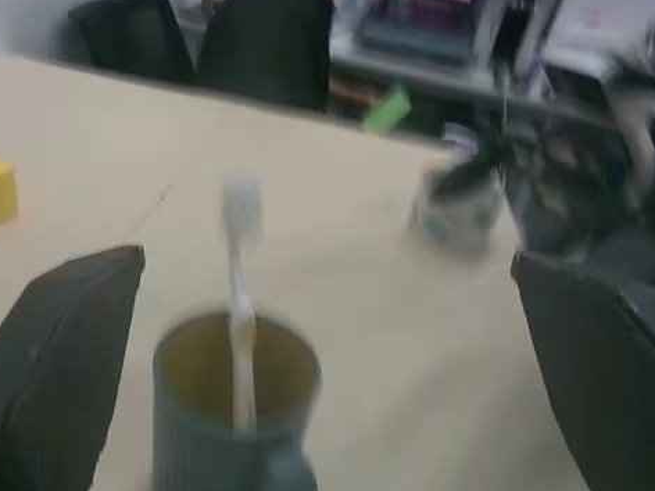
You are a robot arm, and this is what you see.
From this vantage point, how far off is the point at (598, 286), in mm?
78 mm
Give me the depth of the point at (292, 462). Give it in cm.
23.7 cm
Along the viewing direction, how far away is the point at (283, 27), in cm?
95.4 cm
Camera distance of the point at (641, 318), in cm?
7.2 cm
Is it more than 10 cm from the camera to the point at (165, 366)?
yes
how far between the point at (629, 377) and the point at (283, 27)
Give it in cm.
97.6 cm
